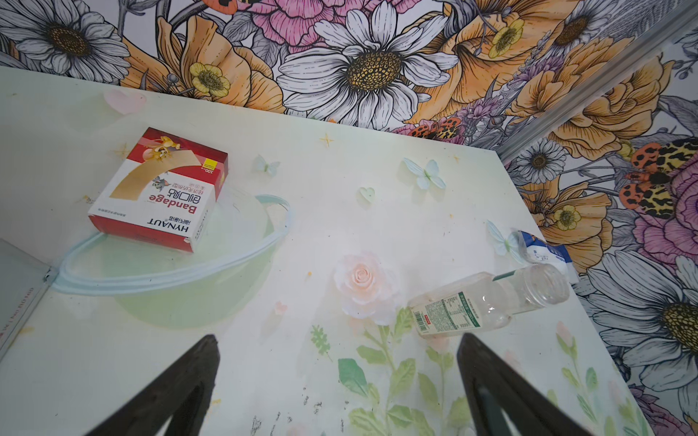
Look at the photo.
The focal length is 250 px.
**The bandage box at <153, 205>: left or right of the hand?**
left

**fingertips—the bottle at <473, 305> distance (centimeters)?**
26.1 cm

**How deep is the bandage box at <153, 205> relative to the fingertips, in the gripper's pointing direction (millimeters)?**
197 mm

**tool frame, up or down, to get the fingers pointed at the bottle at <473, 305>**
down

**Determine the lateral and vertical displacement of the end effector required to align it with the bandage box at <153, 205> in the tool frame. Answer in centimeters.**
left: 21.9 cm and down: 3.6 cm

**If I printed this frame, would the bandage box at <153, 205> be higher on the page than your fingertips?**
yes

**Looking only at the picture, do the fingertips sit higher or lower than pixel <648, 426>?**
higher

